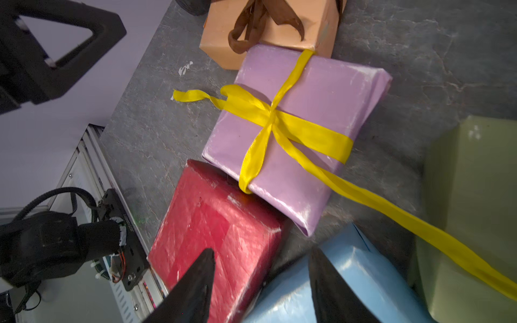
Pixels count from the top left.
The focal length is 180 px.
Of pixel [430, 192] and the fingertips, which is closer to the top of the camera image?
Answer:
Pixel [430, 192] is nearer the top of the camera image than the fingertips.
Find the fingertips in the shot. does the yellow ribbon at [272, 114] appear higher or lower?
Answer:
The yellow ribbon at [272, 114] is higher in the shot.
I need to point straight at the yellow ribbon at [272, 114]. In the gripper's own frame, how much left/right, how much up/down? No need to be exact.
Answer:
In the gripper's own frame, pointing the fingers straight at the yellow ribbon at [272, 114] calls for a shift of 10 mm to the right and 46 mm up.
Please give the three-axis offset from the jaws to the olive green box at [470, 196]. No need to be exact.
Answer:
Looks like 141 mm to the right, 11 mm up and 37 mm forward.
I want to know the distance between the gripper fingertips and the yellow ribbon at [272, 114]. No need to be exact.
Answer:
113 mm.
